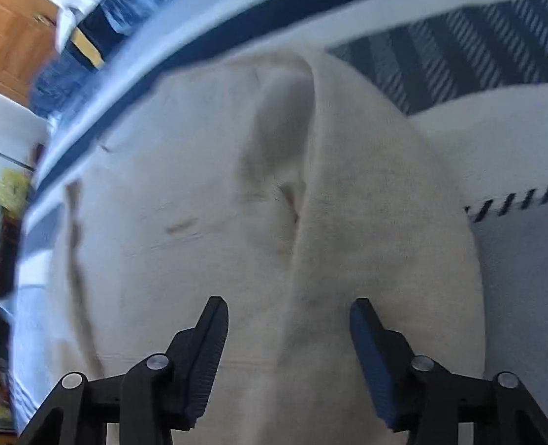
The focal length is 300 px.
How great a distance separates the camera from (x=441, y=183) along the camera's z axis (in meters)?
0.124

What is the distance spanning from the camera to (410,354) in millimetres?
76

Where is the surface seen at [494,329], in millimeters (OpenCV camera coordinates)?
(103, 51, 108)

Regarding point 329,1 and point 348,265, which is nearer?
point 348,265

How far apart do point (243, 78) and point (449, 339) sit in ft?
0.742

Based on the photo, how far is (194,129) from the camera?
0.246 meters

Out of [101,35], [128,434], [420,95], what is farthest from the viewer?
[101,35]

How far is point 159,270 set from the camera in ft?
0.736

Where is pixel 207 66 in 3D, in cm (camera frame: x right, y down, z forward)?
(-6.6, -15.2, 26.2)

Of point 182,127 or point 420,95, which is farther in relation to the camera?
point 182,127

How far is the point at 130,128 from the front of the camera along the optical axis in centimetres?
32.3

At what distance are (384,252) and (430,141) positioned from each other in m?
0.079

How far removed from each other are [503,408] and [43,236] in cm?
71.6

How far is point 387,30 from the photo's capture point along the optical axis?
193 millimetres

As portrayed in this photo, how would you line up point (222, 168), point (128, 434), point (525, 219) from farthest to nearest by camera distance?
point (222, 168) > point (525, 219) > point (128, 434)

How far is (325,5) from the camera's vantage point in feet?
0.801

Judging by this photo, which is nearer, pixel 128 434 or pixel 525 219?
pixel 128 434

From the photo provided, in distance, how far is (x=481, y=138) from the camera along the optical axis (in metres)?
0.136

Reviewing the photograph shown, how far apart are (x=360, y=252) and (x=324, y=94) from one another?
91mm

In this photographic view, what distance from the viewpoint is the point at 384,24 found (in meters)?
0.197

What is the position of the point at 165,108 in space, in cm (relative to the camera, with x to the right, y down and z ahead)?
(-11.5, -12.0, 28.7)

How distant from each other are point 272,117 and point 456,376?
0.567ft

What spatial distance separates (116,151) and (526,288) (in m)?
0.403
